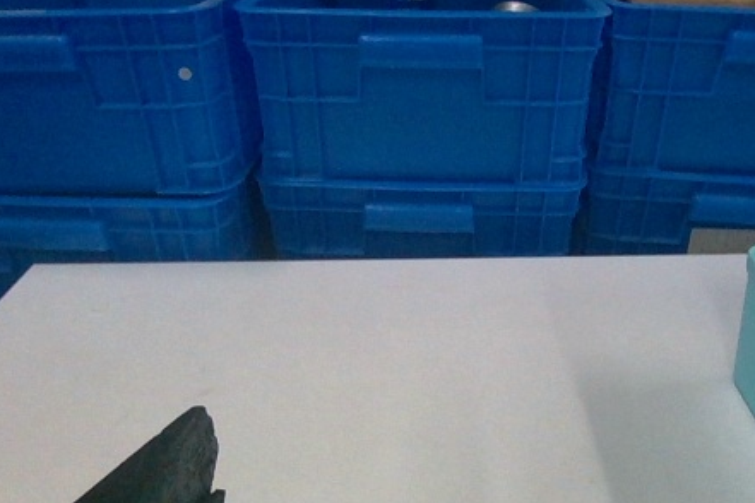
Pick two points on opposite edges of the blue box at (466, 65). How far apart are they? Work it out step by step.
True span ≈ 28.8 cm
Opposite edges: (255, 65), (591, 65)
Span in pixels = 591 − 255 = 336 px
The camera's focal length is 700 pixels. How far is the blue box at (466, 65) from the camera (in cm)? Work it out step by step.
Depth = focal length × true span ÷ span in pixels = 700 × 28.8 ÷ 336 = 60.0 cm
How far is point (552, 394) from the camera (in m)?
0.473
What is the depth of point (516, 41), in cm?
57.7
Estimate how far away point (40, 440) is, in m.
0.437
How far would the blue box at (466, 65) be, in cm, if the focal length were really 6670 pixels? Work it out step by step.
Depth = focal length × true span ÷ span in pixels = 6670 × 28.8 ÷ 336 = 571.7 cm
